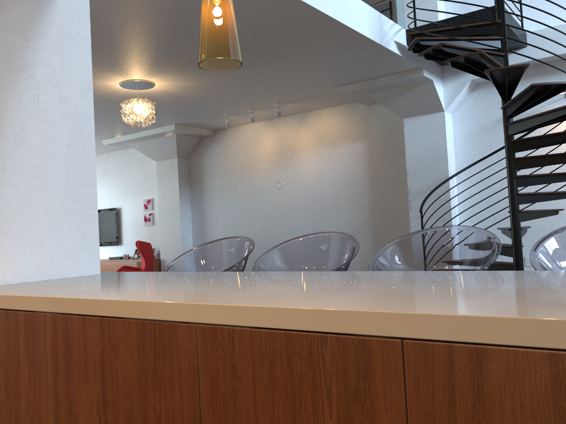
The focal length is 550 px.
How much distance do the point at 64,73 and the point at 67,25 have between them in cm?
26

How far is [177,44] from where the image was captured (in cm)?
560

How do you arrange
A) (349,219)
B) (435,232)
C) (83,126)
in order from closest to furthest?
(435,232), (83,126), (349,219)

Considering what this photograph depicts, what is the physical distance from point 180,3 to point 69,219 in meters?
2.59

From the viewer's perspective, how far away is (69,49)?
282cm

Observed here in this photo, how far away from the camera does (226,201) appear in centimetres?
1019

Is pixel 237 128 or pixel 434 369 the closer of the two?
pixel 434 369

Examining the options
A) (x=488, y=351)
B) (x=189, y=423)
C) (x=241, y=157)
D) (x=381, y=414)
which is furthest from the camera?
(x=241, y=157)

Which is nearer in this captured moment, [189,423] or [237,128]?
[189,423]

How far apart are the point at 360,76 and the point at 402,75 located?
54 centimetres

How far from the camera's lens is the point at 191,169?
1072 centimetres

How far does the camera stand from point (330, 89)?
25.4 feet

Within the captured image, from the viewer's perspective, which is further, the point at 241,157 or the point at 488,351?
the point at 241,157

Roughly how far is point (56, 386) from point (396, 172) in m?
7.00

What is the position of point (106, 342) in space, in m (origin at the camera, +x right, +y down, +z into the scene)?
(-0.52, 0.38, 1.62)

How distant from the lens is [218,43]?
1775 millimetres

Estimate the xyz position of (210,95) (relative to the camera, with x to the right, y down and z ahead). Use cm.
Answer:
(-102, -164, 773)

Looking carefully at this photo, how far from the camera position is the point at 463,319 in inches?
39.8

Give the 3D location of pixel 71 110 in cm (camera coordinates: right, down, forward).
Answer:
(-108, -52, 280)

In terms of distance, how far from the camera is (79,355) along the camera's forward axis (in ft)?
5.57

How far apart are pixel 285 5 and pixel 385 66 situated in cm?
233

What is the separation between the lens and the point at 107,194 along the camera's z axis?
40.1 feet

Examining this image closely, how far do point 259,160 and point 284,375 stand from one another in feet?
28.2
